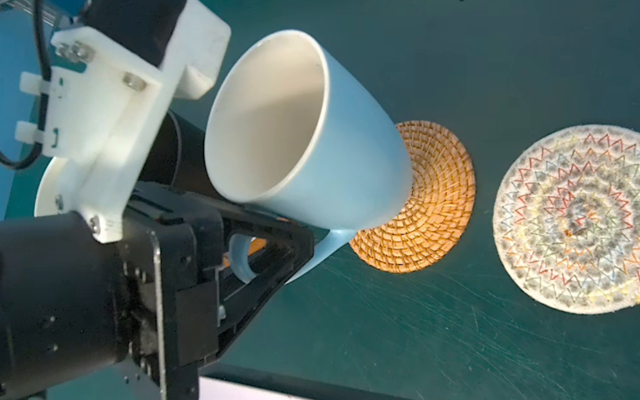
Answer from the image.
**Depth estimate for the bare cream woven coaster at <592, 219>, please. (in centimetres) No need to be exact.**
It's 24 centimetres away.

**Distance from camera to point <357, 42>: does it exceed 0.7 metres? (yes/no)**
No.

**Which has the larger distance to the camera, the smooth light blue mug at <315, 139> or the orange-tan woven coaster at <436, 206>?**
The orange-tan woven coaster is more distant.

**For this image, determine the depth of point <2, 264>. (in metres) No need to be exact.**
Its depth is about 0.13 metres.

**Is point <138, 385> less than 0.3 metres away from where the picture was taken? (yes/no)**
Yes.

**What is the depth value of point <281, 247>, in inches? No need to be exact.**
It's roughly 9 inches from the lens.

